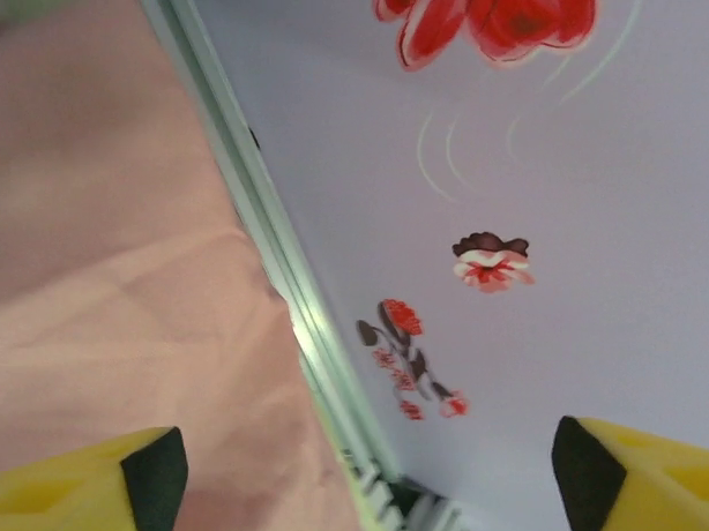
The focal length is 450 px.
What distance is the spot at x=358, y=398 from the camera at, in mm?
Approx. 345 millimetres
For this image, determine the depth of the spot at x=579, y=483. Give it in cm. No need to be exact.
Approx. 8 centimetres
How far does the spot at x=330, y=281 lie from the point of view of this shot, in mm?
Approx. 318 millimetres
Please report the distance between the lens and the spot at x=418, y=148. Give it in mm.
Approx. 225 millimetres
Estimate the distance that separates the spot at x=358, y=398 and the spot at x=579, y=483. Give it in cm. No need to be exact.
Approx. 27 centimetres
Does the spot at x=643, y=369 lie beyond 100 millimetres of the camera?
Yes
